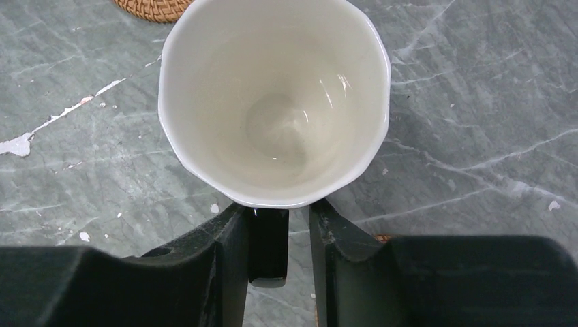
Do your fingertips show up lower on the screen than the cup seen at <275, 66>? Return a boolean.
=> True.
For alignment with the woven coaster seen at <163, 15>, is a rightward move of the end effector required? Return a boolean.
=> False
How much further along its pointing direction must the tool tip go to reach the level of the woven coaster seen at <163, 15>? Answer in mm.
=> 138 millimetres.
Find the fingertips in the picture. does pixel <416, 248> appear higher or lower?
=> Lower.
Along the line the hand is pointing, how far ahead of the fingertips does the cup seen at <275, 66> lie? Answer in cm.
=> 4.6 centimetres.
